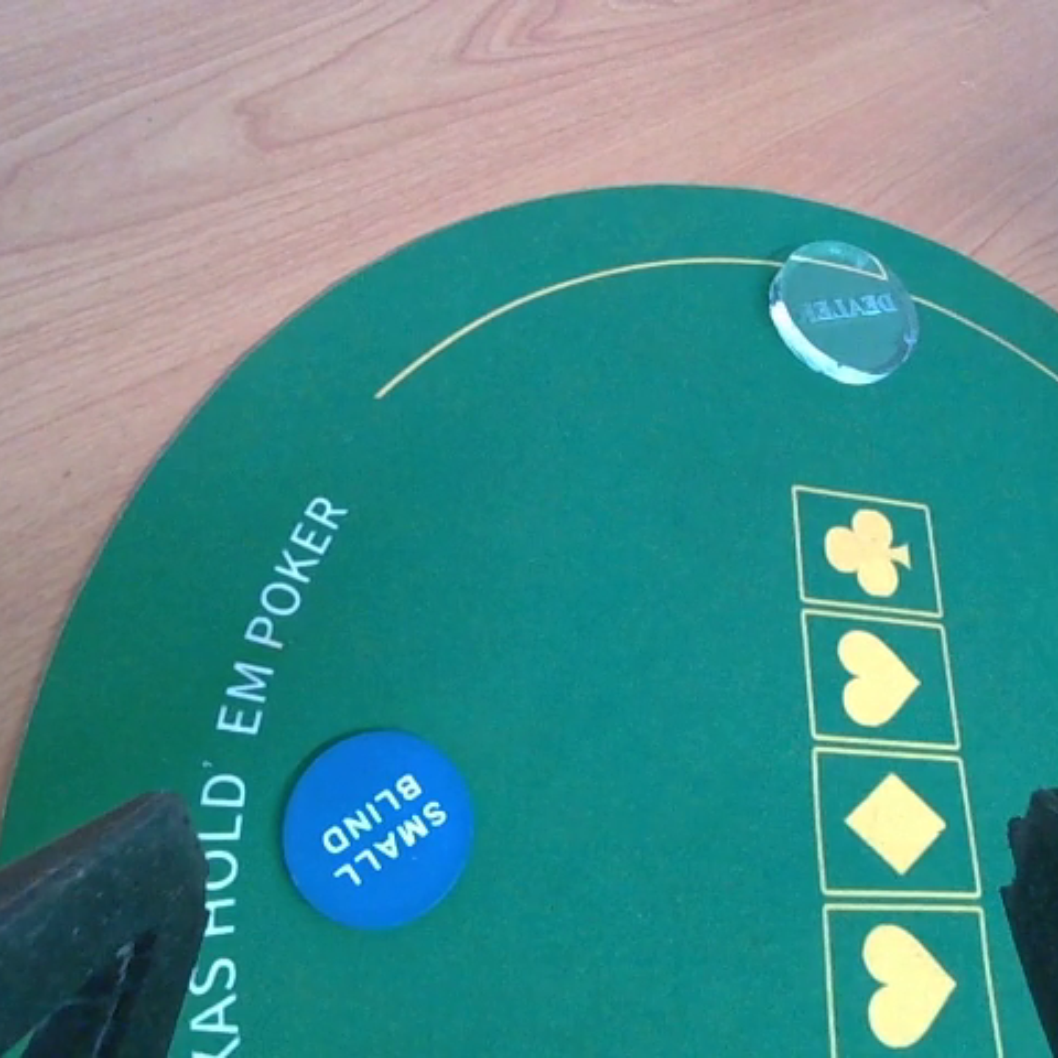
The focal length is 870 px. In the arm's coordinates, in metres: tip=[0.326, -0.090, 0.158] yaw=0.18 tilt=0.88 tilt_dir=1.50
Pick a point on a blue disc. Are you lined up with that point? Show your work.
Blue disc: at (380, 821)
Where the gripper would land if lowered vertically: (444, 883)
Offset right in the picture: about -0.018 m
Offset up in the picture: about 0.014 m
Picture right, in the arm's axes = (cos(yaw), sin(yaw)) = (cos(0.18), sin(0.18)) = (0.984, 0.179)
Picture up, in the arm's axes = (-sin(yaw), cos(yaw)) = (-0.179, 0.984)
Move = offset right * picture right + offset up * picture up = -0.018 * (0.984, 0.179) + 0.014 * (-0.179, 0.984) = (-0.020, 0.011) m
New position = tip + move = (0.326, -0.090) + (-0.020, 0.011) = (0.306, -0.079) m
Distance to move = sqrt((-0.020)^2 + 0.011^2) = 0.023 m
Lined up (within 0.02 m)? 0.023 >= 0.02, so no
